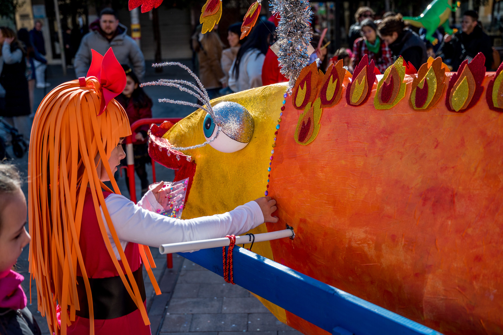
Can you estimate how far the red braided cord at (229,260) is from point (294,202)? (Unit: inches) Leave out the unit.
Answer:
10.6
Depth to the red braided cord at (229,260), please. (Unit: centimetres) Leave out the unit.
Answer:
192.6
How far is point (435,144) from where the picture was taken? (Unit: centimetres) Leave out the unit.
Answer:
165.4
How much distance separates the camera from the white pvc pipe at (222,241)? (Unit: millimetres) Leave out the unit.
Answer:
1819
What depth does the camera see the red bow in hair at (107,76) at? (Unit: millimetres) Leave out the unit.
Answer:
1826
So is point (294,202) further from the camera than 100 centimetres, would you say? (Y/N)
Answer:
Y
